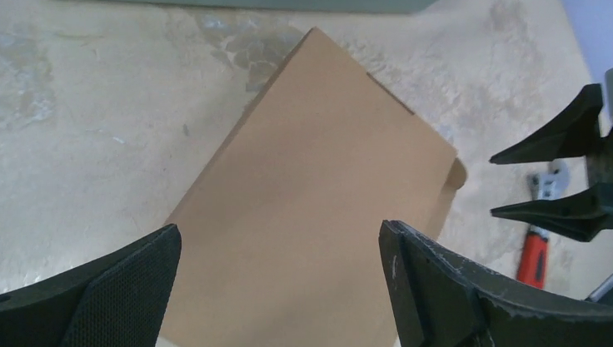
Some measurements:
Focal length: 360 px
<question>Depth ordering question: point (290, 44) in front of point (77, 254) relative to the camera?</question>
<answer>no</answer>
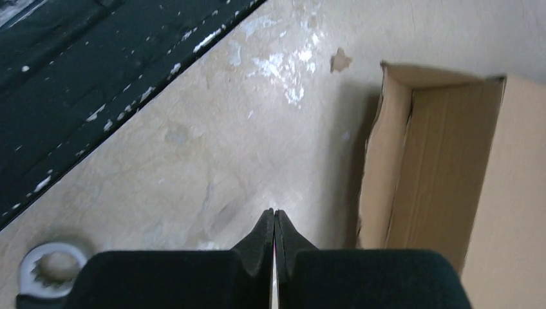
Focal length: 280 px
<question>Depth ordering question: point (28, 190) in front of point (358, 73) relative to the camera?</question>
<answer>yes</answer>
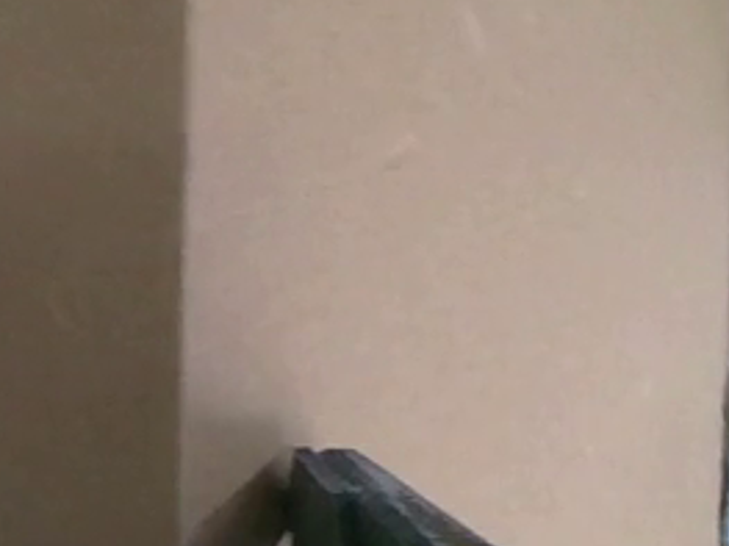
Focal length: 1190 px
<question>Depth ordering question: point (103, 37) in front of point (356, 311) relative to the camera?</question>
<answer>yes</answer>
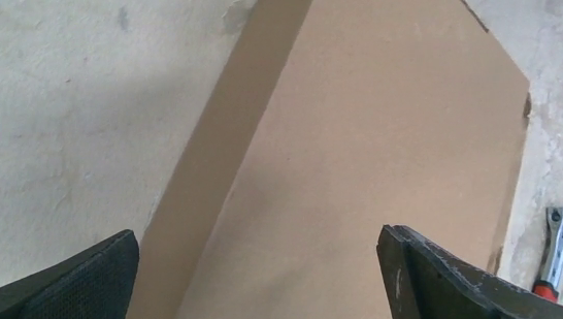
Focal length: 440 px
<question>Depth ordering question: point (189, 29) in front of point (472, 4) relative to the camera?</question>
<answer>yes</answer>
